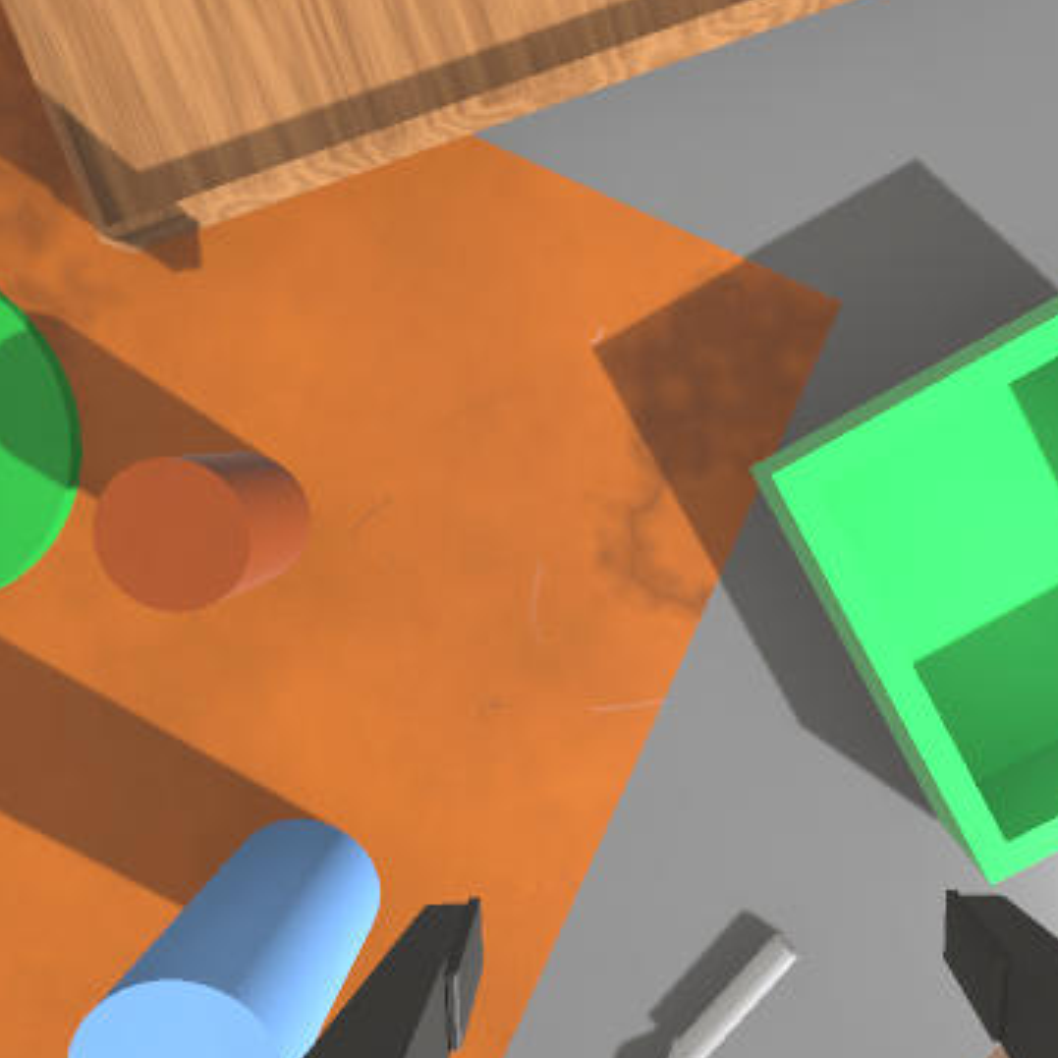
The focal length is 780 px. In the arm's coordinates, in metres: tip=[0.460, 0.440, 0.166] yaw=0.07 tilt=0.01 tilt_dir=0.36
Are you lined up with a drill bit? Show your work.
Drill bit: pixel (688, 1053)
Where the gripper would land: (666, 681)
Error right in the image ≈ 0.004 m
Error up in the image ≈ -0.100 m
Image right, in the arm's axes = (cos(yaw), sin(yaw)) = (cos(0.07), sin(0.07)) = (0.998, 0.070)
Image up, in the arm's axes = (-sin(yaw), cos(yaw)) = (-0.070, 0.998)
Move = error right × image right + error up × image up = 0.004 × (0.998, 0.070) + (-0.100) × (-0.070, 0.998) = (0.011, -0.100) m
Goal = tip + move = (0.460, 0.440) + (0.011, -0.100) = (0.471, 0.340) m
Distance to move = √(0.011² + (-0.100)²) = 0.101 m
Lined up (within 0.02 m)? 0.101 ≥ 0.02, so no
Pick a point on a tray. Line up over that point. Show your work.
Tray: pixel (1050, 576)
Where the gripper would land: (666, 681)
Error right in the image ≈ 0.096 m
Error up in the image ≈ 0.026 m
Image right, in the arm's axes = (cos(yaw), sin(yaw)) = (cos(0.07), sin(0.07)) = (0.998, 0.070)
Image up, in the arm's axes = (-sin(yaw), cos(yaw)) = (-0.070, 0.998)
Move = error right × image right + error up × image up = 0.096 × (0.998, 0.070) + 0.026 × (-0.070, 0.998) = (0.094, 0.033) m
Goal = tip + move = (0.460, 0.440) + (0.094, 0.033) = (0.554, 0.473) m
Distance to move = √(0.094² + 0.033²) = 0.100 m
Lined up already (within 0.02 m)? 0.100 ≥ 0.02, so no
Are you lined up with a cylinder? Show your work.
Cylinder: pixel (225, 1000)
Where the gripper would land: (666, 681)
Error right in the image ≈ -0.086 m
Error up in the image ≈ -0.039 m
Image right, in the arm's axes = (cos(yaw), sin(yaw)) = (cos(0.07), sin(0.07)) = (0.998, 0.070)
Image up, in the arm's axes = (-sin(yaw), cos(yaw)) = (-0.070, 0.998)
Move = error right × image right + error up × image up = -0.086 × (0.998, 0.070) + (-0.039) × (-0.070, 0.998) = (-0.083, -0.045) m
Goal = tip + move = (0.460, 0.440) + (-0.083, -0.045) = (0.377, 0.395) m
Distance to move = √((-0.083)² + (-0.045)²) = 0.094 m
Lined up (within 0.02 m)? 0.094 ≥ 0.02, so no
